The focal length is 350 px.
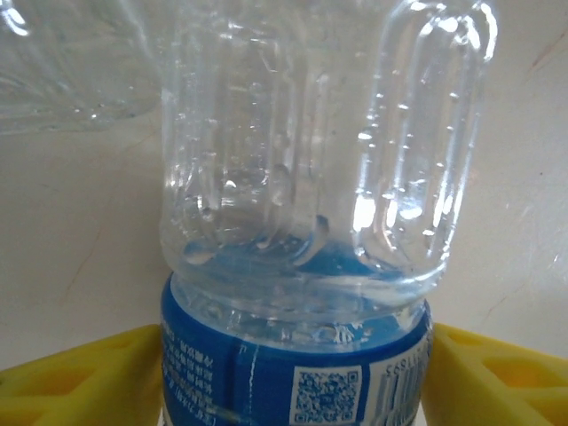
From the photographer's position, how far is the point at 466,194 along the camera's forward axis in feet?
0.392

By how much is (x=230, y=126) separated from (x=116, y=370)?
0.068 metres

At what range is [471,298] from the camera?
131mm

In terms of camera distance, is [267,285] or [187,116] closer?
[267,285]

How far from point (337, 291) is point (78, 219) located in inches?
3.28

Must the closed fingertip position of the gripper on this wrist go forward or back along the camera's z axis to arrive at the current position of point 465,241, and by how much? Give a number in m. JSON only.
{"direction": "forward", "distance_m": 0.031}

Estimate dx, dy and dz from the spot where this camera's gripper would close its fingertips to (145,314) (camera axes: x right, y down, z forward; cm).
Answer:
(-4.8, -0.1, 2.3)

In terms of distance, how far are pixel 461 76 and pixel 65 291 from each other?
143 millimetres

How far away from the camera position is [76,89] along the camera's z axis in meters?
0.096

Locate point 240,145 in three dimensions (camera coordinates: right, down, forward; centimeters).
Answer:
(-1.3, -2.0, 10.3)

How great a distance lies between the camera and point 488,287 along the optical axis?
0.131 meters

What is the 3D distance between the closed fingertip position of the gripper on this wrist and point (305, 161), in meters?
0.051

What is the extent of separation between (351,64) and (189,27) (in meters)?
0.048

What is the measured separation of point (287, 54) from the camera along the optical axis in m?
0.101

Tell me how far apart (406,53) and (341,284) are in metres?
0.077

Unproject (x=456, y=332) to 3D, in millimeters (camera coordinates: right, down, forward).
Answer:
(41, 29, 84)

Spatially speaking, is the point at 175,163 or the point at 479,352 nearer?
the point at 479,352

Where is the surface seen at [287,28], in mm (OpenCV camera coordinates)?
(1, -52, 99)

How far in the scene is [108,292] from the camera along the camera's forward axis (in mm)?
113

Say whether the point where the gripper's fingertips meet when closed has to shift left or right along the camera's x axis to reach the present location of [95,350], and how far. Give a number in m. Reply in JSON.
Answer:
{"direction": "left", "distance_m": 0.043}

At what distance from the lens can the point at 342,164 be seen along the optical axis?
0.347 ft

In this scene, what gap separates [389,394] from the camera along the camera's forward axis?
0.201 feet

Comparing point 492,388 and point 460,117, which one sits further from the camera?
point 460,117

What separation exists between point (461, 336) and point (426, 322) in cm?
1.3

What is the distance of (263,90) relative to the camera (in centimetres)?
10.3
